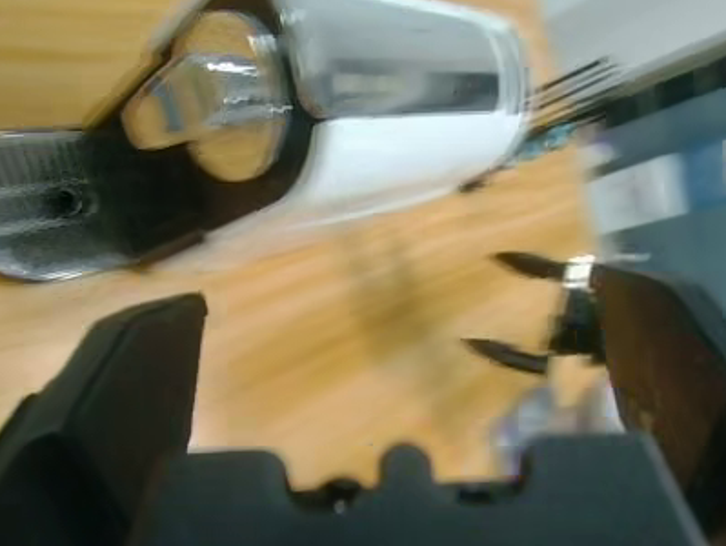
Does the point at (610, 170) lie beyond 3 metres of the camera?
No
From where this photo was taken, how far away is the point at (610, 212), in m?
2.342 metres
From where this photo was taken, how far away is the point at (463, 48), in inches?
11.3 inches
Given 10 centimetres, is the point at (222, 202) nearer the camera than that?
No
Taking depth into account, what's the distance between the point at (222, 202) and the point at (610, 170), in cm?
243.7 centimetres
